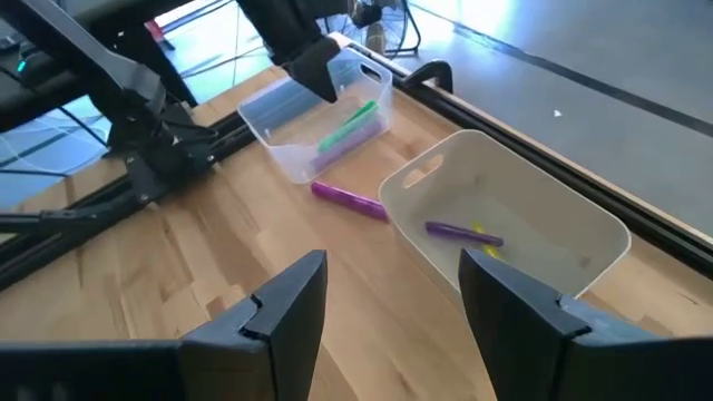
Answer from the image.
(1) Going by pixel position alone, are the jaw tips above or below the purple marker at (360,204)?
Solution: below
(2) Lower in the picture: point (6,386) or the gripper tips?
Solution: point (6,386)
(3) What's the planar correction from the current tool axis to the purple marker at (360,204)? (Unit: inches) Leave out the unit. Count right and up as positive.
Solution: [-0.6, -4.2]
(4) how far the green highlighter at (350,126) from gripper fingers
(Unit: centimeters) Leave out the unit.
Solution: 39.9
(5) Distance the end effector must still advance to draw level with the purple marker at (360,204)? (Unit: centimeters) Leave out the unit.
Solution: 32.3
